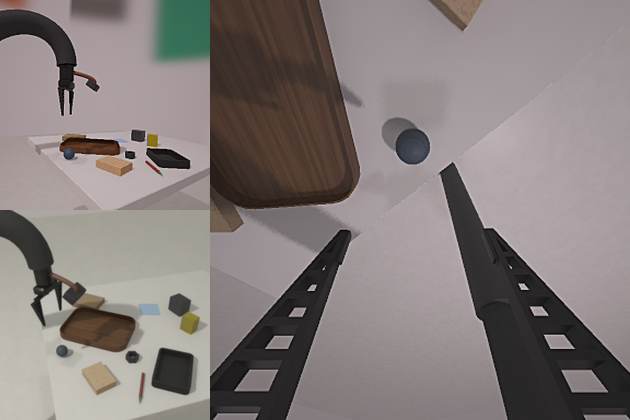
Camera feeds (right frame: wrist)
### Please determine how far apart the tray at column 248, row 97 and the ball at column 412, row 146 are. (Unit: centimetres) Leave out the unit.
18.9

### I need to know if the tray at column 248, row 97 is closer than 50 cm to the camera.
yes

### hey which is further back, pixel column 333, row 177 or the ball at column 412, row 146
pixel column 333, row 177

### Which is nearer to the camera, would you say: pixel column 217, row 191 or pixel column 299, row 70?
pixel column 299, row 70

### How far away from the viewer does pixel column 569, row 27 sit (centimetres)? Leave out the unit.
19.1

### what depth is pixel column 444, row 144 at
(Unit: centimetres) Leave out the unit.
24.7

### Please tell me the depth of pixel column 547, row 45 as seen from the camera. (Unit: centimetres) Leave out the unit.
19.7

